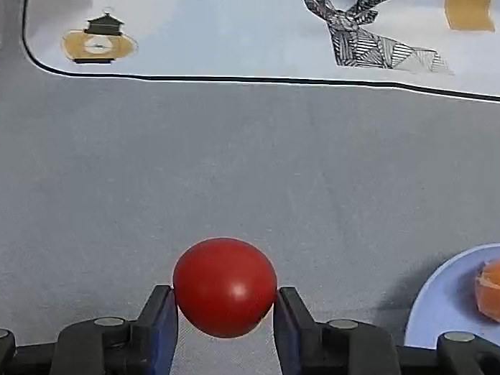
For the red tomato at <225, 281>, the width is 29 mm.
